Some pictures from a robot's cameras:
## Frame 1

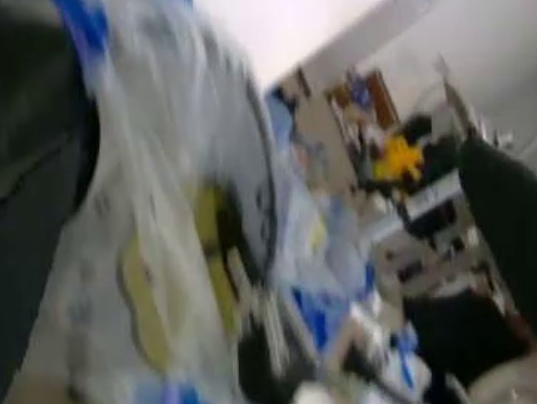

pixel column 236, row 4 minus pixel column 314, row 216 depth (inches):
-24.1
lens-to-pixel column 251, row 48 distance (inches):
25.0
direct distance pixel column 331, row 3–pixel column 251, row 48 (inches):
4.5
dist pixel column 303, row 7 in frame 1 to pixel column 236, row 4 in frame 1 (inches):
4.1
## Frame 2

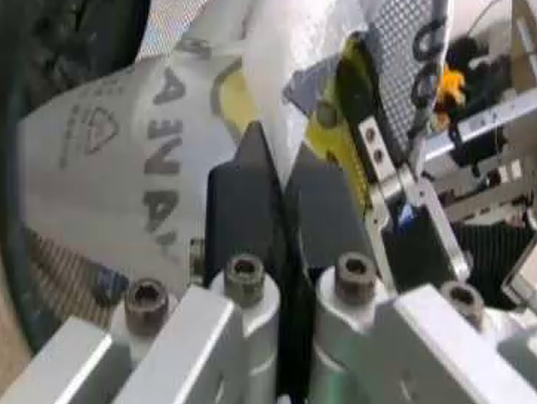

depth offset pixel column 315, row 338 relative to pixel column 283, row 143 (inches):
-1.2
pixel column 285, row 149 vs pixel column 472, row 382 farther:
pixel column 285, row 149
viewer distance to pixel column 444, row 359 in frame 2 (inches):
2.8
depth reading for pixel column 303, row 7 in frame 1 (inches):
24.2
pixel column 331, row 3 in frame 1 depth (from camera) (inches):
24.9
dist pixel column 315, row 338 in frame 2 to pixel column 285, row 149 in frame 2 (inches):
1.7
